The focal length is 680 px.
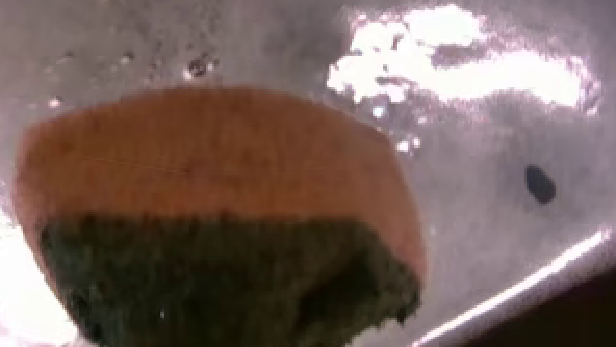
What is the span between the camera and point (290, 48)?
169 millimetres

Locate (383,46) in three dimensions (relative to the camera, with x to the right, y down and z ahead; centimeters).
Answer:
(1.8, -3.1, 17.0)

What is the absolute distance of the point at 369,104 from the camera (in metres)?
0.176

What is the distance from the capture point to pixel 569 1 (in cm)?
16.9

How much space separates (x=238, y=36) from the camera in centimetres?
16.6

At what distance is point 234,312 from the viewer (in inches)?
2.92

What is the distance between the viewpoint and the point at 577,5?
0.170m

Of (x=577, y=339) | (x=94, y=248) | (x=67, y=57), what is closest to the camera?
(x=94, y=248)

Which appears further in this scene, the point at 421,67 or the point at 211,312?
the point at 421,67

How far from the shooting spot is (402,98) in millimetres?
176

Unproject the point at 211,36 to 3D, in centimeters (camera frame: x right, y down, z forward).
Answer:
(-2.4, -3.4, 16.6)

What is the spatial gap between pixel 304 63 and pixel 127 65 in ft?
0.147

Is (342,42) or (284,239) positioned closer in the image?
(284,239)

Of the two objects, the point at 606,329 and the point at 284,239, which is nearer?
the point at 284,239

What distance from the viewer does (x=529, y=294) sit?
19.8cm

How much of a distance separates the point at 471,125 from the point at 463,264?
0.040 metres

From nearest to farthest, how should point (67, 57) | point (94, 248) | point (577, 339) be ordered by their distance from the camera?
point (94, 248)
point (67, 57)
point (577, 339)

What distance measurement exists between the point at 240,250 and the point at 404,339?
0.453 ft

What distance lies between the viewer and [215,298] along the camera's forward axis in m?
0.074

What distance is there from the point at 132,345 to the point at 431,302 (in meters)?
0.138

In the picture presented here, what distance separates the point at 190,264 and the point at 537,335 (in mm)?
143

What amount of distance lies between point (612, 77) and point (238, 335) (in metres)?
0.137

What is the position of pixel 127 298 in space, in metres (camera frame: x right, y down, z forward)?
(-0.020, 0.014, 0.073)
